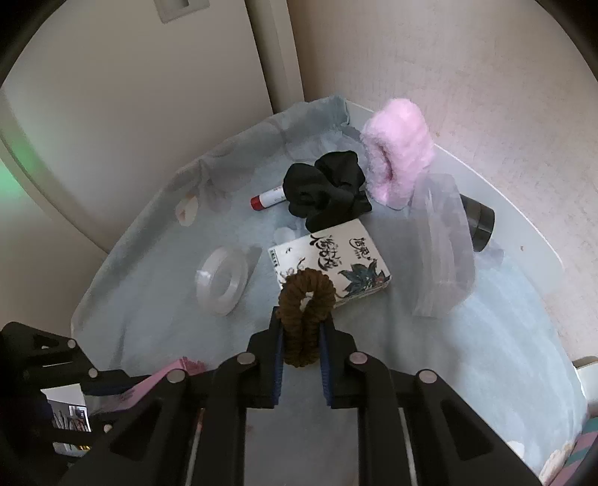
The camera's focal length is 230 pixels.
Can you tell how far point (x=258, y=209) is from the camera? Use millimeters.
183 millimeters
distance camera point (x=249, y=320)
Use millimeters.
145 millimeters
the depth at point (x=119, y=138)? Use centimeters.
14.0 centimeters
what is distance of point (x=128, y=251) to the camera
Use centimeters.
16.3 centimeters
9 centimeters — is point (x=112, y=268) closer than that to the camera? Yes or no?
No
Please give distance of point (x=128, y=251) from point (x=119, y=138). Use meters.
0.105 meters
